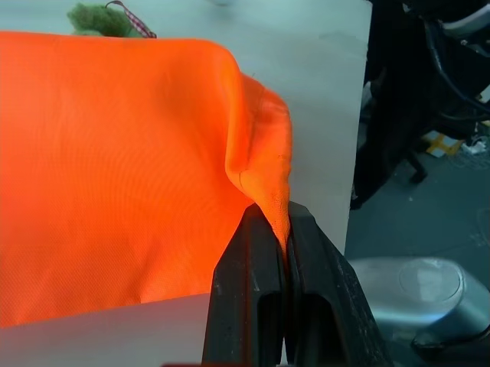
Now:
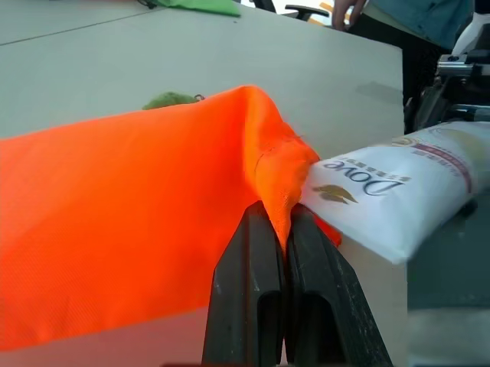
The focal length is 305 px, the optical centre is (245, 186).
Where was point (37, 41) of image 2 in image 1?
out of view
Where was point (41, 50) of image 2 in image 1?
out of view
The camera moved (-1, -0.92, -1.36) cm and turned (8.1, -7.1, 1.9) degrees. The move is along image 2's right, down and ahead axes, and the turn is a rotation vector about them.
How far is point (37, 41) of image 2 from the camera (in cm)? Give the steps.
Same point in image 1: out of view, so can't triangulate
Estimated depth ≈ 34.0 cm
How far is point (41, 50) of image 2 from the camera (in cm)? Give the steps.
Same point in image 1: out of view, so can't triangulate
Estimated depth ≈ 32.6 cm
